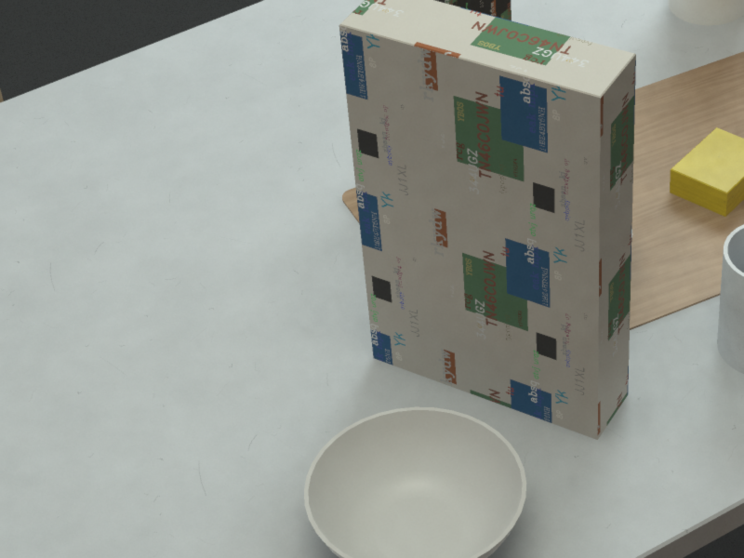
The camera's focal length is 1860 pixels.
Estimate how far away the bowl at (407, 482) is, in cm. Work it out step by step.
Actual size ~ 15.2 cm
Edge pixels: (305, 482), (525, 482)
Size in pixels = 525 - 305 = 220 px
Distance from the camera = focal length * actual size / size in pixels = 1860 * 15.2 / 220 = 128.5 cm
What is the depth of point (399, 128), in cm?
127.2
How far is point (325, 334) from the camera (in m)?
1.47
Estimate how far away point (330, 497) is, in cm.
130.7
